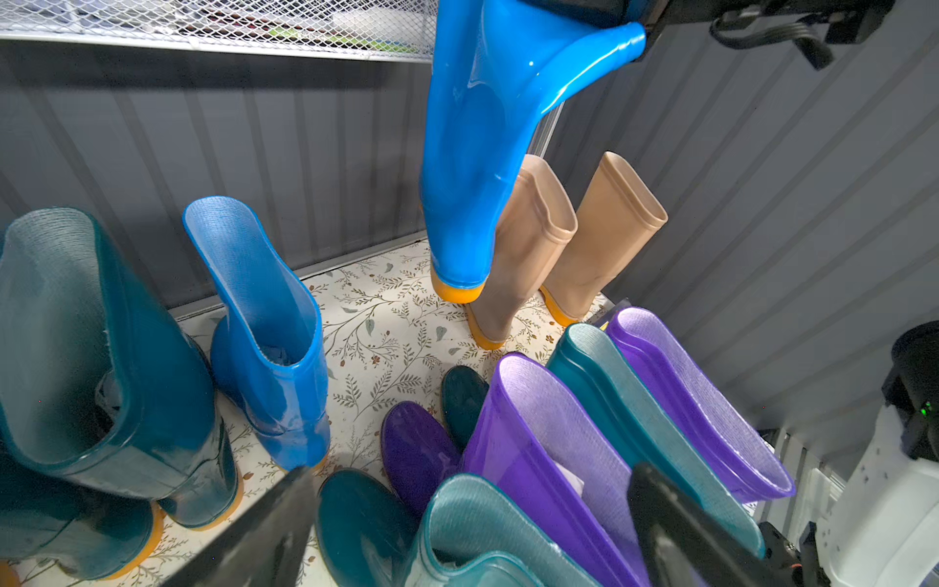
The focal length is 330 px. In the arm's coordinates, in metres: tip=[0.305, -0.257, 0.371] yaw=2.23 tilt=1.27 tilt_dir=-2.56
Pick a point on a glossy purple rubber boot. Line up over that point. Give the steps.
Glossy purple rubber boot: at (715, 429)
Spot straight below the gripper: (427, 541)
Error right in the picture ≈ 0.212 m
Error up in the picture ≈ 0.074 m
Picture right, in the arm's axes = (cos(yaw), sin(yaw)) = (cos(2.23), sin(2.23)) = (-0.612, 0.790)
Picture up, in the arm's axes = (-sin(yaw), cos(yaw)) = (-0.790, -0.612)
Move = error right * picture right + error up * picture up = 0.212 * (-0.612, 0.790) + 0.074 * (-0.790, -0.612) = (-0.188, 0.122) m
New position = tip + move = (0.305, -0.257) + (-0.188, 0.122) = (0.117, -0.135) m
Distance to move = sqrt((-0.188)^2 + 0.122^2) = 0.224 m
Lined up already (within 0.02 m)? 0.224 >= 0.02, so no
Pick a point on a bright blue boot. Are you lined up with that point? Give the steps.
Bright blue boot: at (223, 231)
Spot straight below the gripper: (427, 541)
Error right in the picture ≈ -0.182 m
Error up in the picture ≈ 0.191 m
Picture right, in the arm's axes = (cos(yaw), sin(yaw)) = (cos(2.23), sin(2.23)) = (-0.612, 0.790)
Picture up, in the arm's axes = (-sin(yaw), cos(yaw)) = (-0.790, -0.612)
Move = error right * picture right + error up * picture up = -0.182 * (-0.612, 0.790) + 0.191 * (-0.790, -0.612) = (-0.040, -0.261) m
New position = tip + move = (0.305, -0.257) + (-0.040, -0.261) = (0.265, -0.518) m
Distance to move = sqrt((-0.040)^2 + (-0.261)^2) = 0.264 m
Lined up (within 0.02 m)? 0.264 >= 0.02, so no
